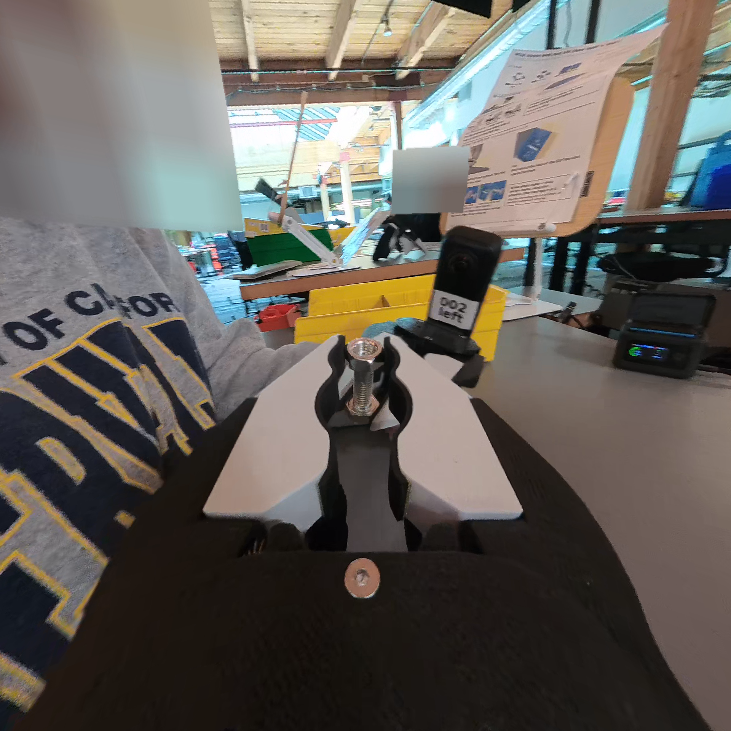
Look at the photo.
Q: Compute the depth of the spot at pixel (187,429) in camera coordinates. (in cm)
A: 26.6 cm
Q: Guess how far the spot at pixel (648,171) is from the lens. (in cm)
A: 216.1 cm
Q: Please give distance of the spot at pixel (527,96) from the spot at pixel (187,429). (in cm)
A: 87.0 cm
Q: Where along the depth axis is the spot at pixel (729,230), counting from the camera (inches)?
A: 49.4 in
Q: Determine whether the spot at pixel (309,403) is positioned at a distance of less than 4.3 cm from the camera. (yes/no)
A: No
